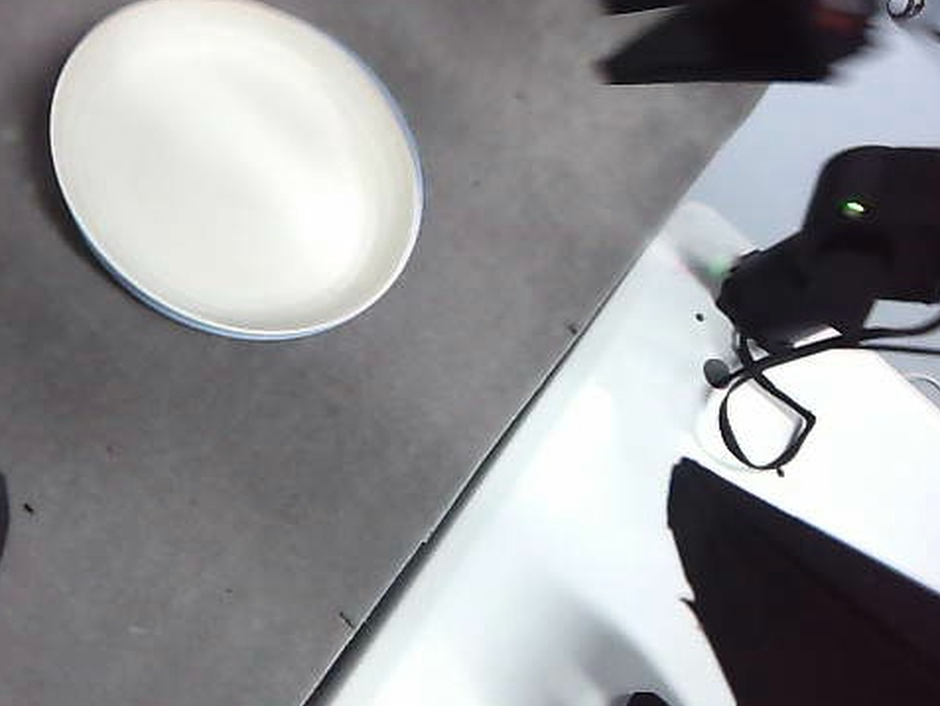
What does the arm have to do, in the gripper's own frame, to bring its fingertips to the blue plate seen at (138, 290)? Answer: 0.102 m to the left, 0.092 m down and 0.306 m forward
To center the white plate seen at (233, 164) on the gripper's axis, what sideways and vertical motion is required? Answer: 0.062 m to the left and 0.047 m down
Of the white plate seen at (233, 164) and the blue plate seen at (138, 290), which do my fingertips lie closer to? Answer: the blue plate
